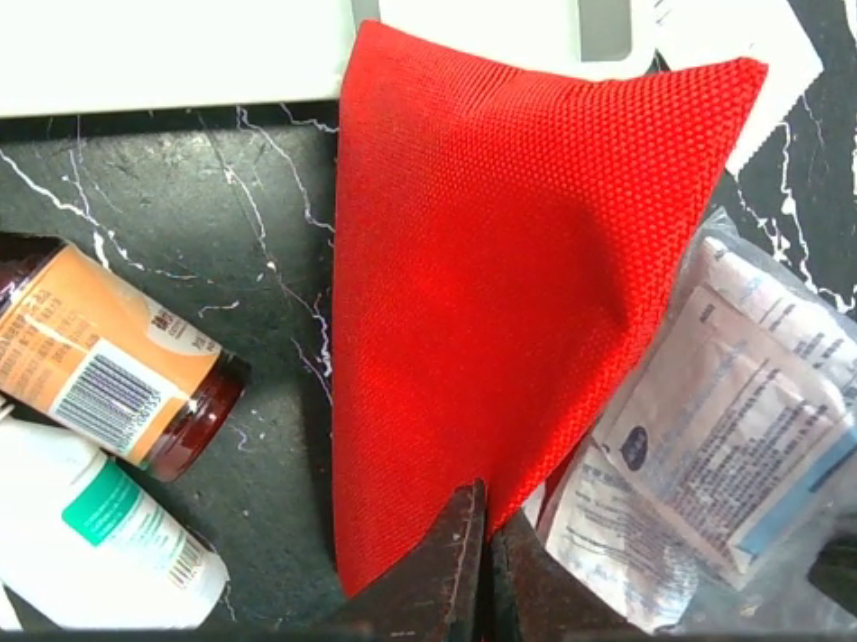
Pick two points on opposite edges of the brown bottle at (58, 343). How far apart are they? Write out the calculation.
Physical span ~ 4.2 cm
Endpoints: (25, 405), (101, 266)
Apparent span = sqrt((101 - 25)**2 + (405 - 266)**2) = 158 px
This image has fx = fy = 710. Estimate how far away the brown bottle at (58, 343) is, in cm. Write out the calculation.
Distance from the camera = focal length * physical span / apparent span = 710 * 4.2 / 158 = 18.9 cm
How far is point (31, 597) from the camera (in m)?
0.200
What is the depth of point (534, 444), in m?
0.121
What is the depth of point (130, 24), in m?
0.200
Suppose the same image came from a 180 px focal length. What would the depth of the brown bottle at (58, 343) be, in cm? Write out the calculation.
Distance from the camera = focal length * physical span / apparent span = 180 * 4.2 / 158 = 4.8 cm
